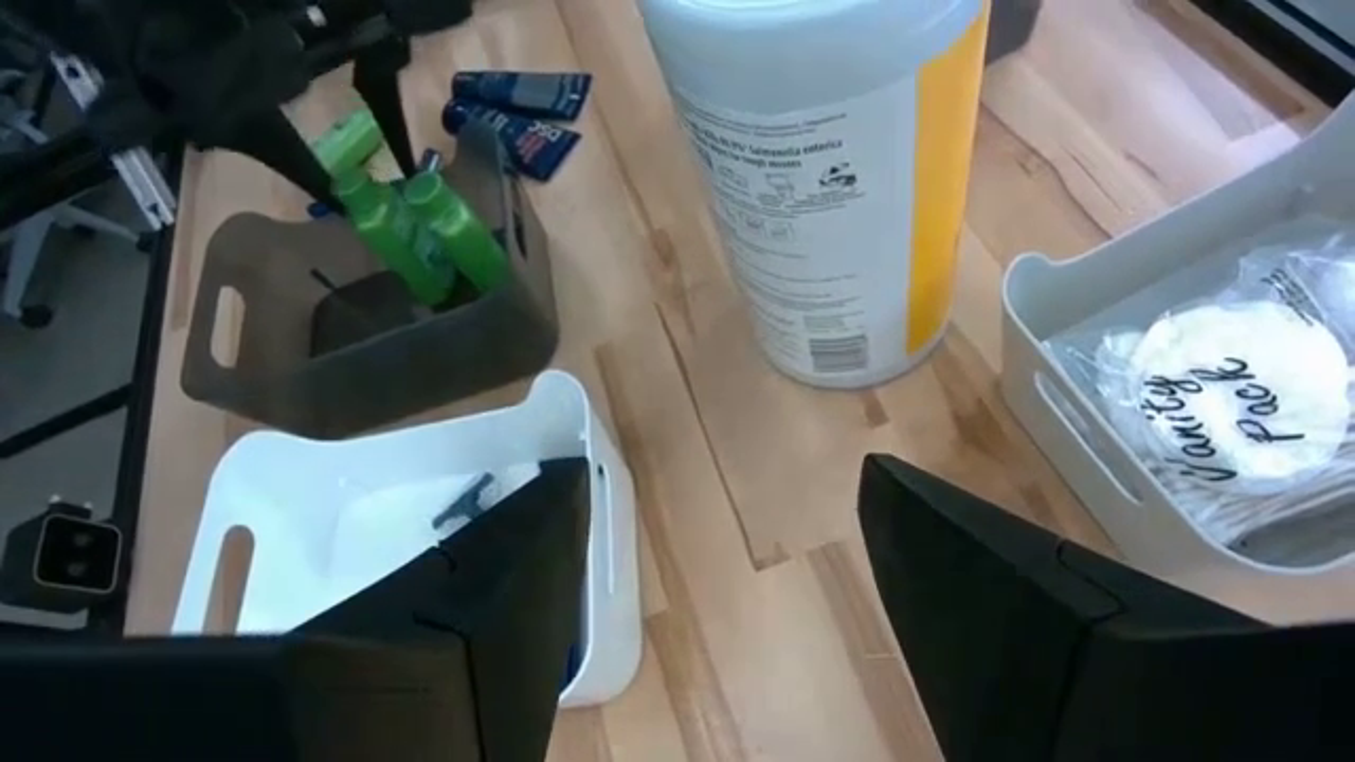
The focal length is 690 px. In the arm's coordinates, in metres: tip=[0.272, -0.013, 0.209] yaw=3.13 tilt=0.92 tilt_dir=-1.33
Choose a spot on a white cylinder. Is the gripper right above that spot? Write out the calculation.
White cylinder: at (820, 85)
Going straight down, the gripper lands at: (863, 669)
Gap right in the picture ≈ 0.022 m (as if seen from straight overhead; perspective puts the point's pixel left of the landing spot)
Gap up in the picture ≈ 0.124 m
Picture right, in the arm's axes = (cos(yaw), sin(yaw)) = (cos(3.13), sin(3.13)) = (-1.000, 0.012)
Picture up, in the arm's axes = (-sin(yaw), cos(yaw)) = (-0.012, -1.000)
Move = gap right · picture right + gap up · picture up = 0.022 · (-1.000, 0.012) + 0.124 · (-0.012, -1.000) = (-0.023, -0.124) m
Goal = tip + move = (0.272, -0.013) + (-0.023, -0.124) = (0.249, -0.137) m
Length of the move = √((-0.023)² + (-0.124)²) = 0.126 m
Lined up (within 0.02 m)? 0.126 ≥ 0.02, so no
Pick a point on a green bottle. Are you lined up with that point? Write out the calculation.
Green bottle: at (392, 233)
Going straight down, the gripper lands at: (863, 669)
Gap right in the picture ≈ -0.225 m
Gap up in the picture ≈ 0.230 m
Picture right, in the arm's axes = (cos(yaw), sin(yaw)) = (cos(3.13), sin(3.13)) = (-1.000, 0.012)
Picture up, in the arm's axes = (-sin(yaw), cos(yaw)) = (-0.012, -1.000)
Move = gap right · picture right + gap up · picture up = -0.225 · (-1.000, 0.012) + 0.230 · (-0.012, -1.000) = (0.222, -0.233) m
Goal = tip + move = (0.272, -0.013) + (0.222, -0.233) = (0.494, -0.246) m
Length of the move = √(0.222² + (-0.233)²) = 0.322 m
Lined up (within 0.02 m)? 0.322 ≥ 0.02, so no
